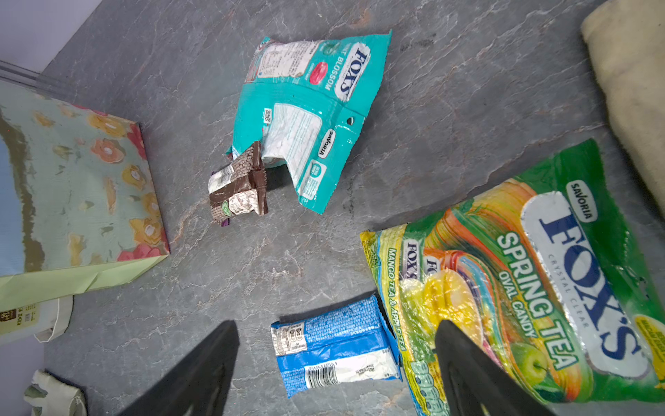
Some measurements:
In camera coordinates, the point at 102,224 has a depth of 267 mm.
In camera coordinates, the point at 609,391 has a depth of 126 mm.
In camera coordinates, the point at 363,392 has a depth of 203 mm.
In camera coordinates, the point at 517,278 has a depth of 134 mm.
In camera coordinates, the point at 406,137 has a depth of 196 mm.
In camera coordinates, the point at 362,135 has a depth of 212 mm.
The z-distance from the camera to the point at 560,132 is 155 mm.
